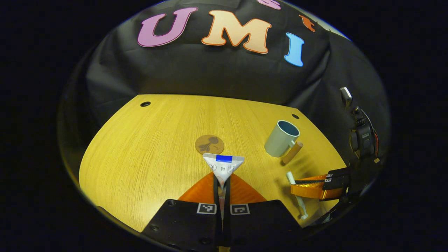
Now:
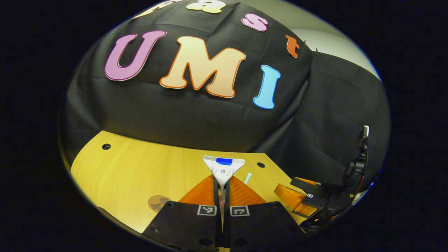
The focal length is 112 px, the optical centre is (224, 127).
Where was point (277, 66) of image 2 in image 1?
[300, 35]
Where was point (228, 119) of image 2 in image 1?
[264, 72]
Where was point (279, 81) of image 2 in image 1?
[304, 46]
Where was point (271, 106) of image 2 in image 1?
[301, 64]
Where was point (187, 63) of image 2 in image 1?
[224, 28]
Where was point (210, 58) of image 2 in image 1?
[242, 25]
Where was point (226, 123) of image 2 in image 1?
[263, 76]
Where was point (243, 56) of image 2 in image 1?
[269, 25]
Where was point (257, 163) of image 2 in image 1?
[292, 114]
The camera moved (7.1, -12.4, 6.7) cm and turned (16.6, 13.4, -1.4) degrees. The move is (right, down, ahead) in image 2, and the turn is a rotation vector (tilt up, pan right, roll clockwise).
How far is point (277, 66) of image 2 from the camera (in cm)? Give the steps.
Same point in image 1: (300, 35)
Lens distortion: too large to triangulate
Estimated depth: about 52.4 cm
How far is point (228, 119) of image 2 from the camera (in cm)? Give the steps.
Same point in image 1: (264, 72)
Lens distortion: too large to triangulate
Estimated depth: about 56.1 cm
